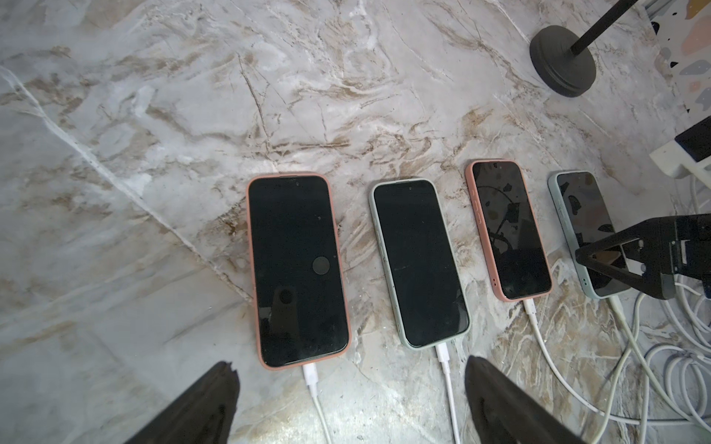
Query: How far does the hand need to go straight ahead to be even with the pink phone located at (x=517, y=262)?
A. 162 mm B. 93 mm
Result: A. 162 mm
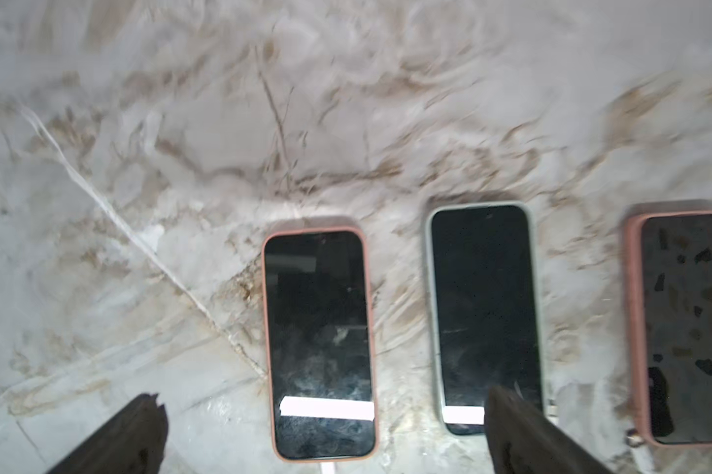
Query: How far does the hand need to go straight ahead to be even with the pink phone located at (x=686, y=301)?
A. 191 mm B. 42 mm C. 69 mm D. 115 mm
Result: D. 115 mm
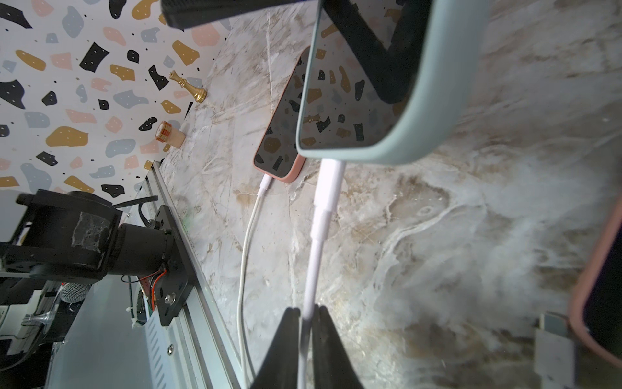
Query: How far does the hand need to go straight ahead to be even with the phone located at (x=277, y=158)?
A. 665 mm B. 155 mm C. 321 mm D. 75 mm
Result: B. 155 mm
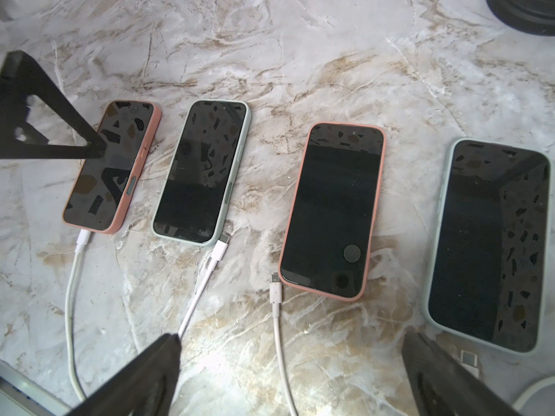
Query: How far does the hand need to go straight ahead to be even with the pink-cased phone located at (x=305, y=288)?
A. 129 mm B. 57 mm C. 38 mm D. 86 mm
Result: D. 86 mm
